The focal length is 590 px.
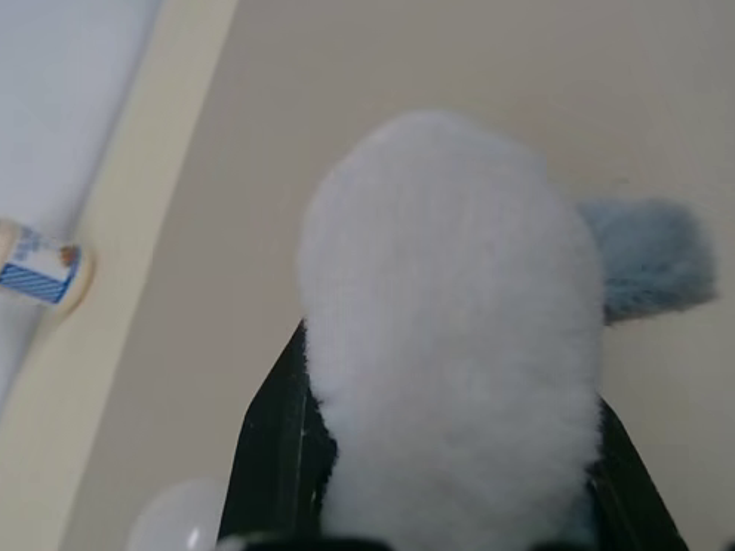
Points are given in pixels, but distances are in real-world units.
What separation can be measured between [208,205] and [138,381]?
5.18 inches

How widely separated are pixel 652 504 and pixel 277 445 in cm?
4.1

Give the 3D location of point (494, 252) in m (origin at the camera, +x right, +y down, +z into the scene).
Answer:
(0.014, -0.003, 0.066)

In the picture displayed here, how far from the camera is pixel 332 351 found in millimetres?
69

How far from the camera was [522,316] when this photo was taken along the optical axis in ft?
0.21

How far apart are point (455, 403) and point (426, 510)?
0.037ft

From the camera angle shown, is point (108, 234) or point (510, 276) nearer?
point (510, 276)

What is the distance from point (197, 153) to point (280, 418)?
0.44 metres

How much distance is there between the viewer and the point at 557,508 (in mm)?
63

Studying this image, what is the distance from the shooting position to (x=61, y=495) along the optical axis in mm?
405

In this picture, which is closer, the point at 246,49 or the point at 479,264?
the point at 479,264

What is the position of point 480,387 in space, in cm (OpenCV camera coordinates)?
(1.2, 1.2, 6.3)

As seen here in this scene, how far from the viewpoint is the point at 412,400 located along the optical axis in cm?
6.4

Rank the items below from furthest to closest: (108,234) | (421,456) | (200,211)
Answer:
(108,234) > (200,211) > (421,456)

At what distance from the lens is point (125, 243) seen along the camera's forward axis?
1.642 feet

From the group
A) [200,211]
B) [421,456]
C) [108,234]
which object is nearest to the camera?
[421,456]

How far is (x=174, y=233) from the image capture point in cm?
44.0

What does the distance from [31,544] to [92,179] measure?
0.39m

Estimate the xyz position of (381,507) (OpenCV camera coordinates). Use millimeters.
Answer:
(1, 24, 62)

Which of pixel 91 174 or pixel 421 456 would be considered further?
pixel 91 174

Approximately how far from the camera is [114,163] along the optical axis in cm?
62.0

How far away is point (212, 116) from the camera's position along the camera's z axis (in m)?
0.48
